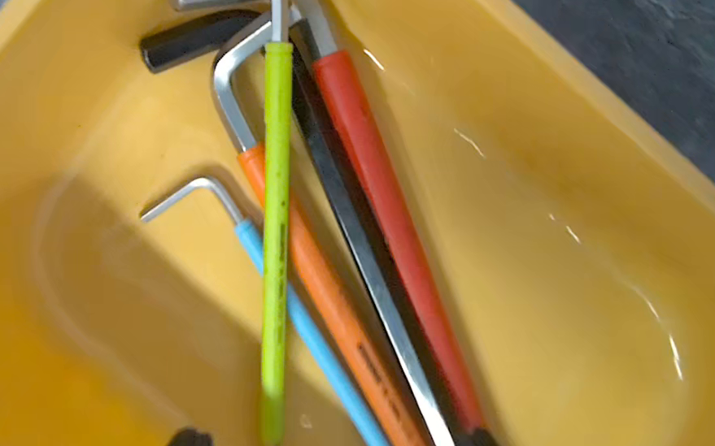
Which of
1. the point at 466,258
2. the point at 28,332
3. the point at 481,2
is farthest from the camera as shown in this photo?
the point at 466,258

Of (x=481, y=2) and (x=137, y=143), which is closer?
(x=481, y=2)

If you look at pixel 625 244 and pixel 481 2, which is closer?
pixel 481 2

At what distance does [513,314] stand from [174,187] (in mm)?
122

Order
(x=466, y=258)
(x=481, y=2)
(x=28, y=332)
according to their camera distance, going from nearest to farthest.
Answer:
(x=481, y=2)
(x=28, y=332)
(x=466, y=258)

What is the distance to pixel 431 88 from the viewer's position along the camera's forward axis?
18.1 centimetres

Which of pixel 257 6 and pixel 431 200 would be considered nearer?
pixel 257 6

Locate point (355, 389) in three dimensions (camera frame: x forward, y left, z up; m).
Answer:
(0.190, 0.001, -0.051)

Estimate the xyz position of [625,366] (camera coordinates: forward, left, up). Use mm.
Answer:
(203, -92, -45)

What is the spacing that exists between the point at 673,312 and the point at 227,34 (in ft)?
0.57

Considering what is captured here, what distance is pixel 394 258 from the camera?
0.18 metres

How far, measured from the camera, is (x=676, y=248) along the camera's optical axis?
17.1 cm

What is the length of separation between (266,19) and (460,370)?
0.402 ft

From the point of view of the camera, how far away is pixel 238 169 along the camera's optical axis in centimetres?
17.9

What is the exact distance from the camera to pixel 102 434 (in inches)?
6.43

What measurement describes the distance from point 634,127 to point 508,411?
10.3 centimetres

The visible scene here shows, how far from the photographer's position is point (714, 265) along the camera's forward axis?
0.17 metres

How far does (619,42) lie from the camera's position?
0.641ft

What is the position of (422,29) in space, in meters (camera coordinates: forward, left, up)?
(0.155, -0.018, 0.053)

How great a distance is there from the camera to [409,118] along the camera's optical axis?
18.5 cm

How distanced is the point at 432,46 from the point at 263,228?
0.08m

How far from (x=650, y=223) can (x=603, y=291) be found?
0.04m

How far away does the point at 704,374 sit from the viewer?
202 millimetres
